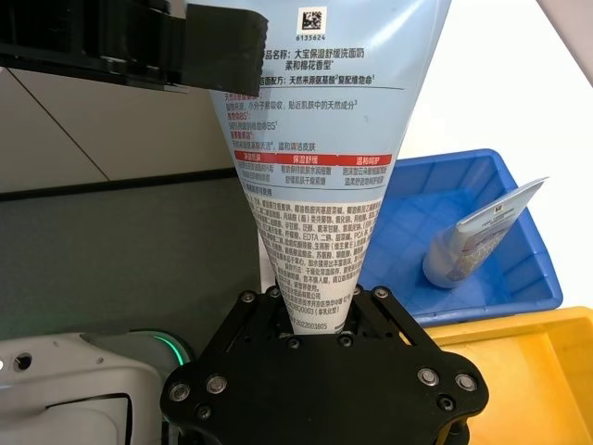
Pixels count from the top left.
Question: Give the pixel coordinates of a facial cleanser tube.
Answer: (x=310, y=300)

